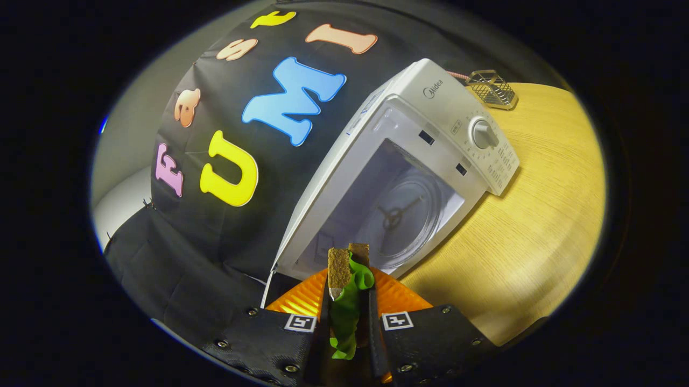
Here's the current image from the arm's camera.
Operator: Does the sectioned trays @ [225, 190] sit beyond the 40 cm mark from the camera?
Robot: I don't see the sectioned trays anywhere in the frame.
